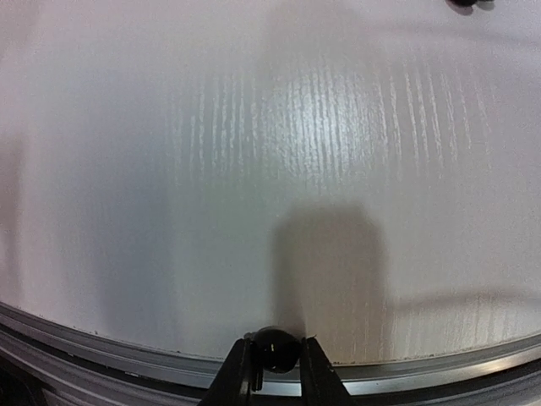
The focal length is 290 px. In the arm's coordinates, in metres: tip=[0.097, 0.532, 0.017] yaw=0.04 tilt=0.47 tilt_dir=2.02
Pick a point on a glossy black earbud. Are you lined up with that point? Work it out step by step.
Glossy black earbud: at (275, 348)
Going straight down, the gripper lands at: (275, 350)
Offset right in the picture ≈ 0.002 m
Offset up in the picture ≈ 0.005 m
Picture right, in the arm's axes = (cos(yaw), sin(yaw)) = (cos(0.04), sin(0.04)) = (0.999, 0.040)
Picture up, in the arm's axes = (-sin(yaw), cos(yaw)) = (-0.040, 0.999)
Move = offset right * picture right + offset up * picture up = 0.002 * (0.999, 0.040) + 0.005 * (-0.040, 0.999) = (0.002, 0.005) m
Target = tip + move = (0.097, 0.532) + (0.002, 0.005) = (0.099, 0.537) m
Length of the move = sqrt(0.002^2 + 0.005^2) = 0.005 m
Lined up (within 0.02 m)? 0.005 < 0.02, so yes
